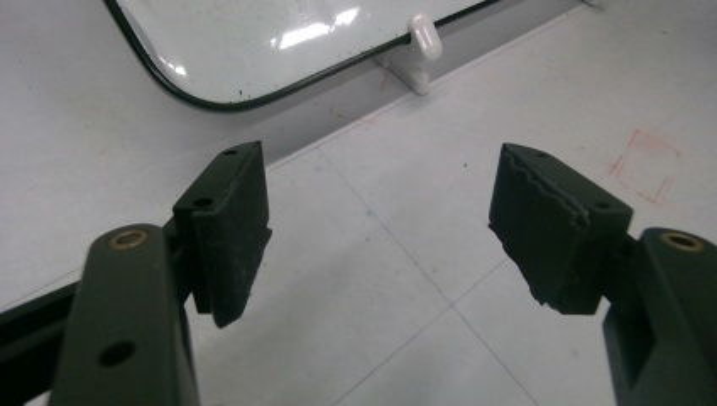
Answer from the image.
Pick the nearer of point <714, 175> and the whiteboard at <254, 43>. The whiteboard at <254, 43>
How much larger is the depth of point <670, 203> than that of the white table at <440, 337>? 4.3 cm
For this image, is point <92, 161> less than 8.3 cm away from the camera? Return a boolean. False
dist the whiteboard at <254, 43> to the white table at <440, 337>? 13.2 cm
